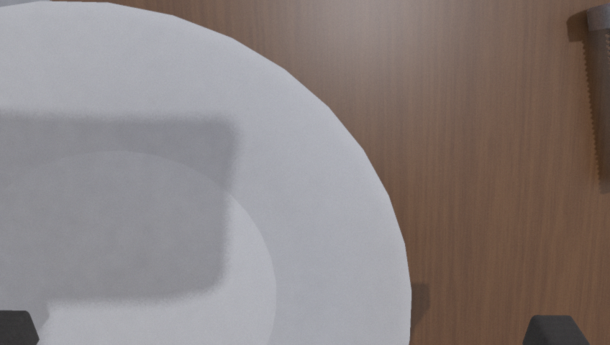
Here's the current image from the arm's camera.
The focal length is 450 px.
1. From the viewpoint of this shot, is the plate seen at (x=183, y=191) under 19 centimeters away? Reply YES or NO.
YES
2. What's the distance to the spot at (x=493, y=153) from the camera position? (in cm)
13.1 centimeters
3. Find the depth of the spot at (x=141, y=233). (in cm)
11.7 centimeters
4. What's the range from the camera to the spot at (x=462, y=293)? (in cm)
13.7 centimeters
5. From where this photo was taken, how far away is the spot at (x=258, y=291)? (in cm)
12.4 centimeters
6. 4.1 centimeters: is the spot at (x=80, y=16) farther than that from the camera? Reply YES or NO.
YES
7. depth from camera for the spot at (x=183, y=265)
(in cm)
12.0 centimeters
